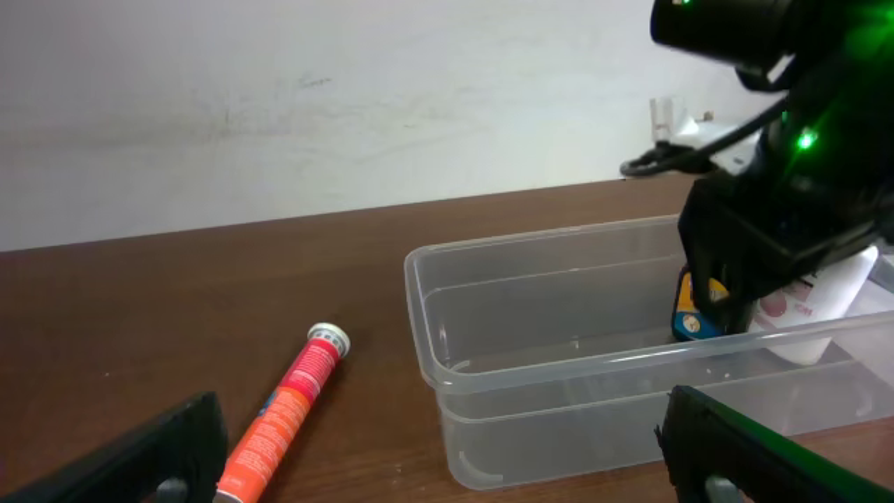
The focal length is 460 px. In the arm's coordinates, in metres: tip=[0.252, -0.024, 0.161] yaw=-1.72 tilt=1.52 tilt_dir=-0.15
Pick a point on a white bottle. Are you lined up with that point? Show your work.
White bottle: pixel (815, 299)
Going straight down, the gripper lands: below the picture
Gap right in the picture: about 0.235 m
Gap up in the picture: about 0.174 m
Picture right, in the arm's axes = (cos(yaw), sin(yaw)) = (cos(-1.72), sin(-1.72)) = (-0.149, -0.989)
Picture up, in the arm's axes = (-sin(yaw), cos(yaw)) = (0.989, -0.149)
Move = gap right * picture right + gap up * picture up = 0.235 * (-0.149, -0.989) + 0.174 * (0.989, -0.149) = (0.137, -0.258) m
New position = tip + move = (0.252, -0.024) + (0.137, -0.258) = (0.389, -0.282) m
Distance to move = sqrt(0.137^2 + (-0.258)^2) = 0.292 m
Lined up (within 0.02 m)? 0.292 >= 0.02, so no
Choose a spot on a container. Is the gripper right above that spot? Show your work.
Container: pixel (591, 295)
Going straight down, the gripper lands: below the picture
Gap right in the picture: about 0.106 m
Gap up in the picture: about 0.225 m
Picture right, in the arm's axes = (cos(yaw), sin(yaw)) = (cos(-1.72), sin(-1.72)) = (-0.149, -0.989)
Picture up, in the arm's axes = (-sin(yaw), cos(yaw)) = (0.989, -0.149)
Move = gap right * picture right + gap up * picture up = 0.106 * (-0.149, -0.989) + 0.225 * (0.989, -0.149) = (0.207, -0.138) m
New position = tip + move = (0.252, -0.024) + (0.207, -0.138) = (0.459, -0.162) m
Distance to move = sqrt(0.207^2 + (-0.138)^2) = 0.249 m
Lined up (within 0.02 m)? 0.249 >= 0.02, so no
